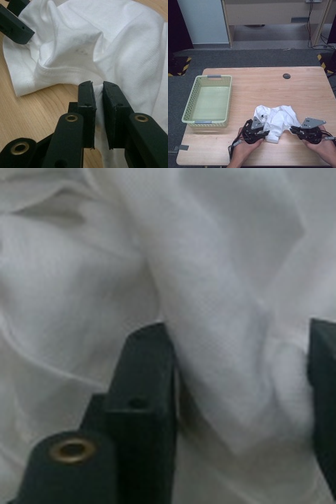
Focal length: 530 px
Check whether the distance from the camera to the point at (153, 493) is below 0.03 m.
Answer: No.
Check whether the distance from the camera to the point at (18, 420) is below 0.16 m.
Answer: Yes.
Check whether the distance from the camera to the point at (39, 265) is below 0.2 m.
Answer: Yes.
